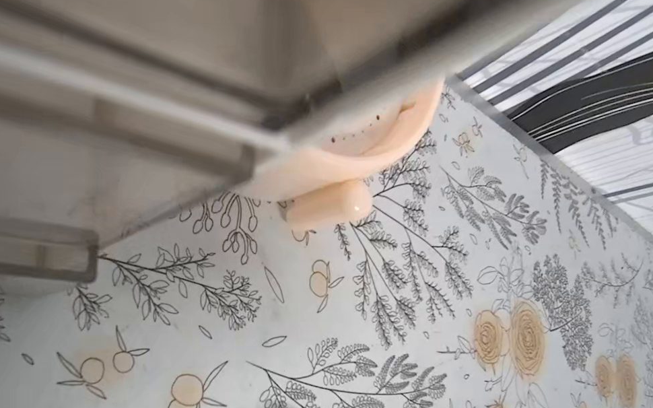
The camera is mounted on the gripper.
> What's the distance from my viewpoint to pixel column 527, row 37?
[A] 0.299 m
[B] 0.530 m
A
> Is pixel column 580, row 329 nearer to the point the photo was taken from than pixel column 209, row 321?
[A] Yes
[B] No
B
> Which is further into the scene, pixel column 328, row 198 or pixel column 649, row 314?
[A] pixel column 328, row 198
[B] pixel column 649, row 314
B
